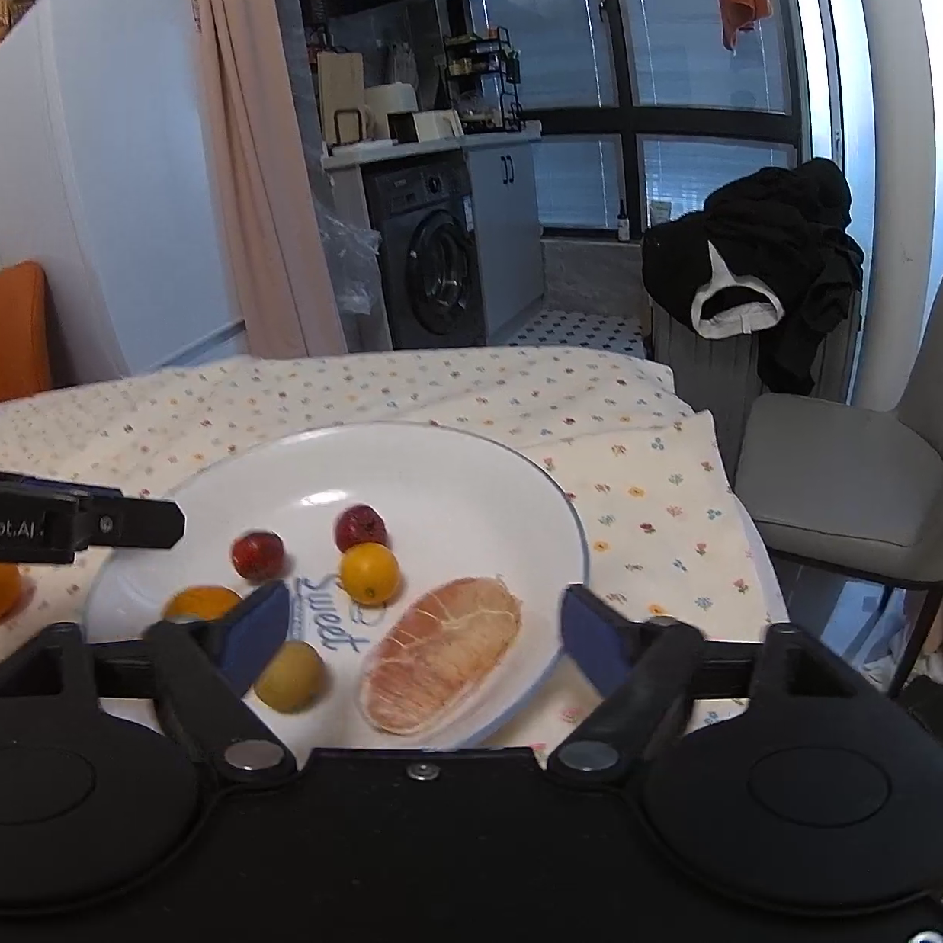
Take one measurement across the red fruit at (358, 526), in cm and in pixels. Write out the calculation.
Physical size ≈ 2.2 cm
Edge pixels: (334, 531), (383, 522)
Size in pixels = √((383 − 334)² + (531 − 522)²) = 50 px
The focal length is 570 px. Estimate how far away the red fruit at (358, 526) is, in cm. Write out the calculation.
Distance = focal length × physical size / size in pixels = 570 × 2.2 / 50 = 25.1 cm
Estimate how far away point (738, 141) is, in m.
1.919
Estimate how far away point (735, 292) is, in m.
0.892
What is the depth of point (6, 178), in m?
0.918
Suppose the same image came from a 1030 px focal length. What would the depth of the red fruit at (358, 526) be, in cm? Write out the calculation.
Distance = focal length × physical size / size in pixels = 1030 × 2.2 / 50 = 45.3 cm
